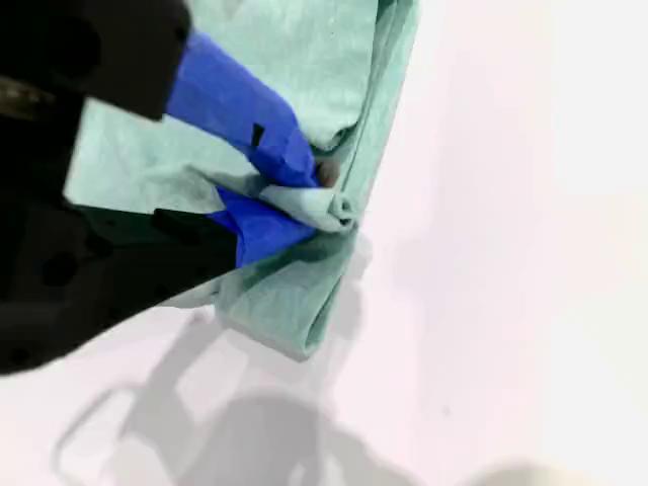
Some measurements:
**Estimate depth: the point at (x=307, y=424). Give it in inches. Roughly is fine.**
4 inches.

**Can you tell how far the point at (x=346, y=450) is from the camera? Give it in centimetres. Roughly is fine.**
8 centimetres.

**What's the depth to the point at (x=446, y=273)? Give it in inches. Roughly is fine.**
3 inches.

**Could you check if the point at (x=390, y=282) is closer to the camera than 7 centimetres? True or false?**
False.

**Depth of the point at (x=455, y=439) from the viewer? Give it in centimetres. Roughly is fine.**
8 centimetres.

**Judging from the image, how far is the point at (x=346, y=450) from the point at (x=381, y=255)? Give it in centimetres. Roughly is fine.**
4 centimetres.

